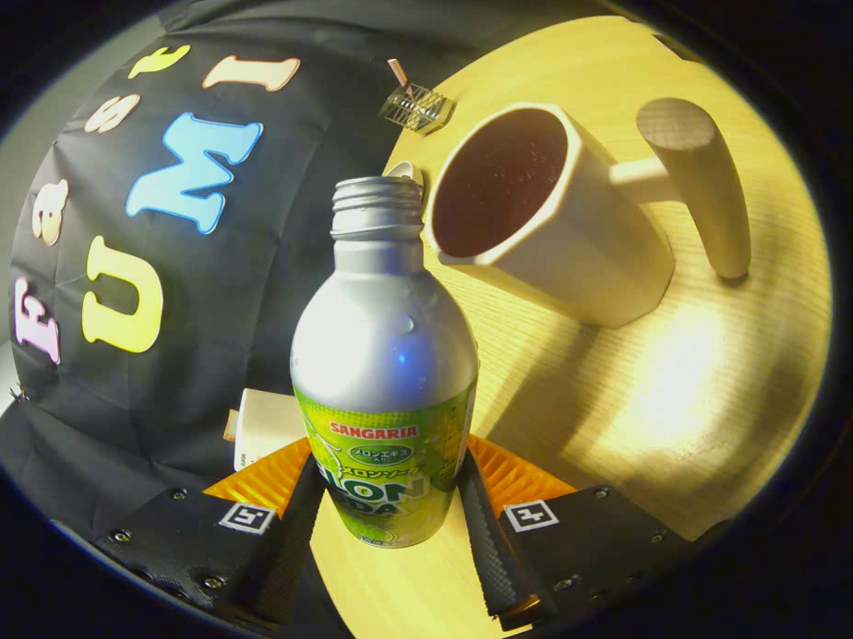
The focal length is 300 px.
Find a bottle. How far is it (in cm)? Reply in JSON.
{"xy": [383, 362], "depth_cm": 7.8}
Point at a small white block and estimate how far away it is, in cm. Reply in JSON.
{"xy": [263, 427], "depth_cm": 43.6}
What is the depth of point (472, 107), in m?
0.366
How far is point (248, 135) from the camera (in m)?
0.542
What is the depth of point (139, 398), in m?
0.610
